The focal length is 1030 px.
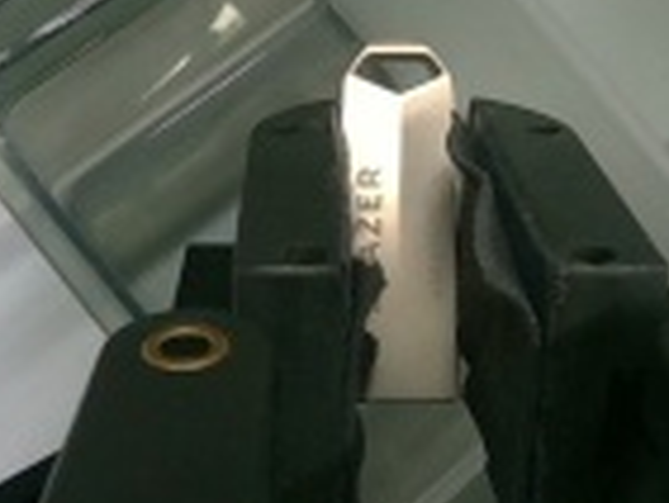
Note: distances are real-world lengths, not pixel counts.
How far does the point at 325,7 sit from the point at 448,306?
0.058 meters

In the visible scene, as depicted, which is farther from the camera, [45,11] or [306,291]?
[45,11]

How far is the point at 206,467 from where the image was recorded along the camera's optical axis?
0.062 m

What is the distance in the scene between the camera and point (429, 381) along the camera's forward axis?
97 millimetres

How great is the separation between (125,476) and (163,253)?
0.073m

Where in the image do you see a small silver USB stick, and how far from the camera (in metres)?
[391, 220], 0.095 metres

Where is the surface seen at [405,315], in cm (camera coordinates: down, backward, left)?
(0.6, -9.7, -0.7)

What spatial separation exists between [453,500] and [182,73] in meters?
0.066

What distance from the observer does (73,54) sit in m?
0.103

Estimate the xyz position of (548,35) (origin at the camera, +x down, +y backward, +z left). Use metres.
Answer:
(-0.021, -0.100, -0.021)

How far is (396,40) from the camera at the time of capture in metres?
0.130

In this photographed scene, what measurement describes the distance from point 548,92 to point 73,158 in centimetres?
6.2

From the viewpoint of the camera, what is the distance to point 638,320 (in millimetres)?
75

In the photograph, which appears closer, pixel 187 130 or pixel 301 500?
pixel 301 500

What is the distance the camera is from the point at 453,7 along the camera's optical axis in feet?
0.368

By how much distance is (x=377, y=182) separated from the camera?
95 millimetres

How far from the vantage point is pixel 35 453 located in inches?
4.98
